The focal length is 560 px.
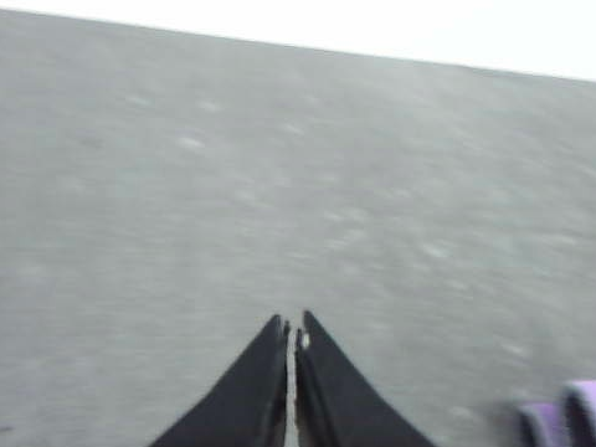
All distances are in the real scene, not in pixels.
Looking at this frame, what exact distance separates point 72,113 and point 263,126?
0.547 ft

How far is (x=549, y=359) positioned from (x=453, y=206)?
0.156 m

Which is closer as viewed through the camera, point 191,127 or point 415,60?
point 191,127

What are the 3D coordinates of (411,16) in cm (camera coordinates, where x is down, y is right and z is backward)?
(-25.8, 14.1, -69.4)

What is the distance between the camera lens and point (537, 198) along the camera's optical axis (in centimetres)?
50.4

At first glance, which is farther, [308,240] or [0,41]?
[0,41]

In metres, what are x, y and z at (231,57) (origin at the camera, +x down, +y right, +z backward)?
(-0.192, -0.077, -0.644)

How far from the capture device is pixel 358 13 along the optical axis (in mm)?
683

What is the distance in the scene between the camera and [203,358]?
301mm

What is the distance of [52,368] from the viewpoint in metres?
0.280

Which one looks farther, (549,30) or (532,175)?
(549,30)

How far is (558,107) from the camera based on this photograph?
702 mm

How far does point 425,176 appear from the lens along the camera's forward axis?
19.67 inches

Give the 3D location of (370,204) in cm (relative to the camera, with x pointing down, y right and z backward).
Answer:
(-1.5, 5.8, -44.8)

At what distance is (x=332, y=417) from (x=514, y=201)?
45.0cm

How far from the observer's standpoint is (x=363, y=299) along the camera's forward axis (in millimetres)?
359

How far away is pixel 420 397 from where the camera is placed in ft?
1.006

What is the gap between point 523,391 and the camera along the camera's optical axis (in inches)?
12.73

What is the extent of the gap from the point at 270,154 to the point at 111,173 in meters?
0.134

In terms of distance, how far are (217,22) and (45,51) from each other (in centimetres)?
20.1

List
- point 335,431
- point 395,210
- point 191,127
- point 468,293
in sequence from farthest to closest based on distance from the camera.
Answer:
point 191,127, point 395,210, point 468,293, point 335,431

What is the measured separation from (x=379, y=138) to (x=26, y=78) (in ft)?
1.091

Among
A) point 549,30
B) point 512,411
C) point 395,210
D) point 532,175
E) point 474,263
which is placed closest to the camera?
point 512,411
